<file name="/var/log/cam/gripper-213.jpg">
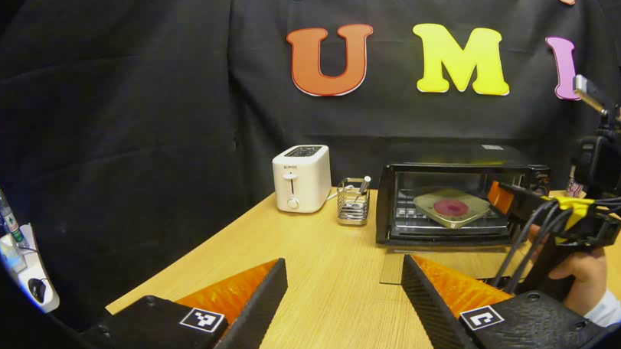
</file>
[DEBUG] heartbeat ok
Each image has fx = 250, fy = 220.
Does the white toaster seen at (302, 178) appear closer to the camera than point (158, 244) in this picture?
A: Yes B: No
A
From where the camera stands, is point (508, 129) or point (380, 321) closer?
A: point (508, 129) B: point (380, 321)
B
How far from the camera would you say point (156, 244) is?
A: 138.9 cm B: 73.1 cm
B
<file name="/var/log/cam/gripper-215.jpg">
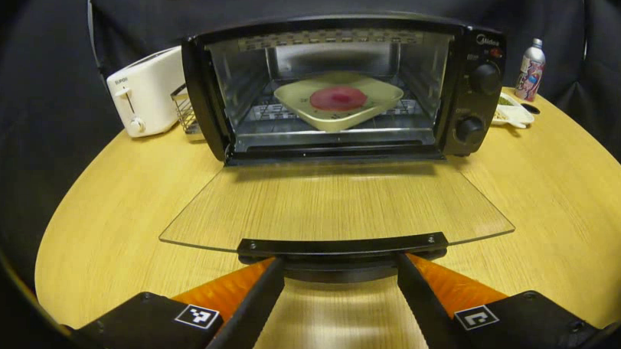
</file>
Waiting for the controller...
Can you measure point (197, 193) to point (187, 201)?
2.0 cm
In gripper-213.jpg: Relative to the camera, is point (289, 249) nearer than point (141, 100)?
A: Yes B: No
A
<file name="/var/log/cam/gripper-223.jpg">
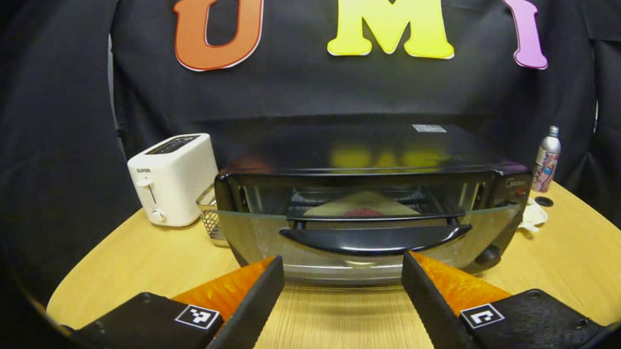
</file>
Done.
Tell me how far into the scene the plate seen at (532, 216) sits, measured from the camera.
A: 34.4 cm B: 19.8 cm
A
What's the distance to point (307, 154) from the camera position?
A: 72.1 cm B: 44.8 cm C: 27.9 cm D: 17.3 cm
C
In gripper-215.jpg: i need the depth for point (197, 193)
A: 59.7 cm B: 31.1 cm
B
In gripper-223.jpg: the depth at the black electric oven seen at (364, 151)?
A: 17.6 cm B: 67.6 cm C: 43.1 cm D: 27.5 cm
D
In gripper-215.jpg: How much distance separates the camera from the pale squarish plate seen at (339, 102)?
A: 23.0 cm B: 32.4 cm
B
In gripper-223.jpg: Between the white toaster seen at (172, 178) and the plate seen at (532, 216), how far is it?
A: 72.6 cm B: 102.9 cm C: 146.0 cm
A
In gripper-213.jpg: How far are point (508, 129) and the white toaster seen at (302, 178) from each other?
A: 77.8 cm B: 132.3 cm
A
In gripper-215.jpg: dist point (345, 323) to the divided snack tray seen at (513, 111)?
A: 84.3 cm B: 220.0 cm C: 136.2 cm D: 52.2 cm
D
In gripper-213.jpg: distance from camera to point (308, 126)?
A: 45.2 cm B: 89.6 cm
B
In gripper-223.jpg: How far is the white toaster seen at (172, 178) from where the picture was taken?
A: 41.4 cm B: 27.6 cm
A
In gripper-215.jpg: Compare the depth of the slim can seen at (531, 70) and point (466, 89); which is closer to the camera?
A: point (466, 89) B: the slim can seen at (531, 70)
A
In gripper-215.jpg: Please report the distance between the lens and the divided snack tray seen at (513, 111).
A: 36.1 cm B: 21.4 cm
A
